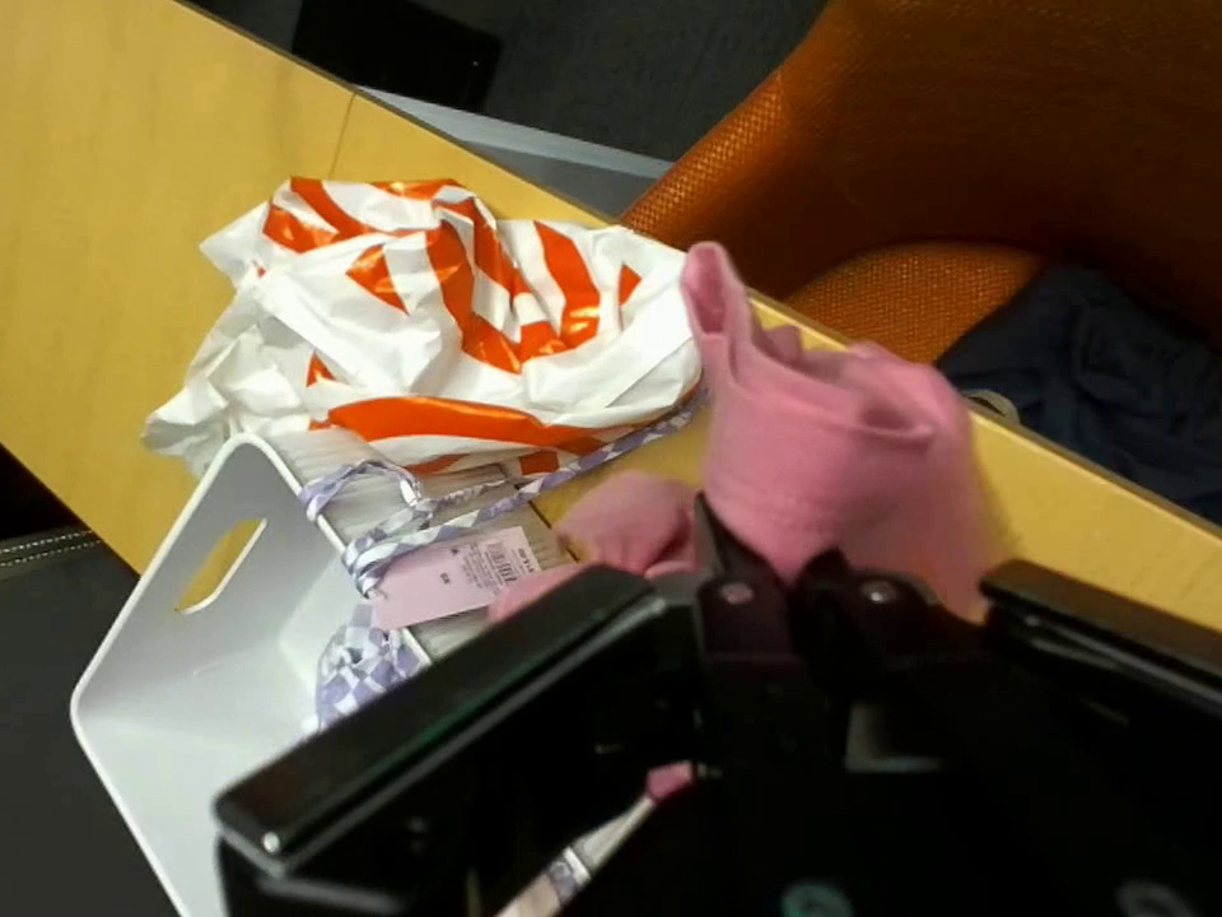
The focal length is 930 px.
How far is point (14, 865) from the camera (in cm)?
62.6
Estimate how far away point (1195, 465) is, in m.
0.623
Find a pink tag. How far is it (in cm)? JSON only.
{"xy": [444, 581], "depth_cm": 44.6}
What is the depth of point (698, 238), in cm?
63.7
